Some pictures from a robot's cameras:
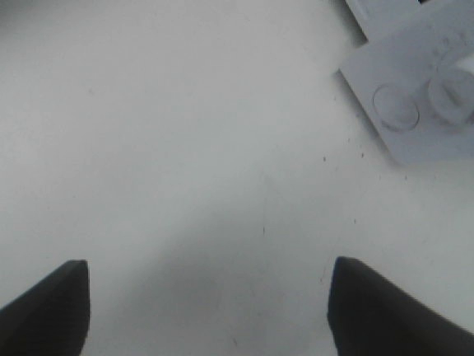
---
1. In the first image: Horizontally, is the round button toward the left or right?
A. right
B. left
A. right
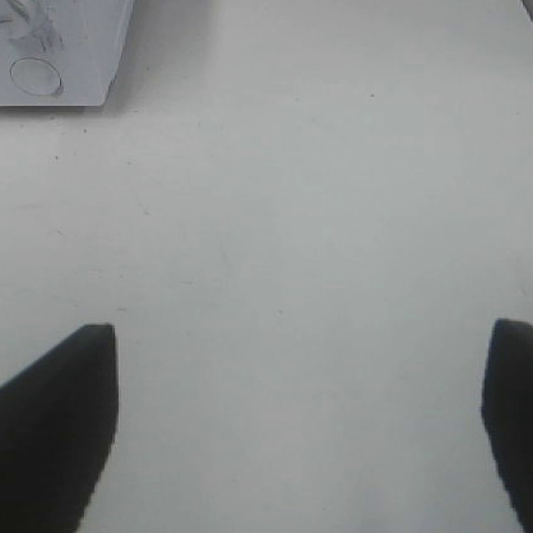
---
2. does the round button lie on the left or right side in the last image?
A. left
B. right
A. left
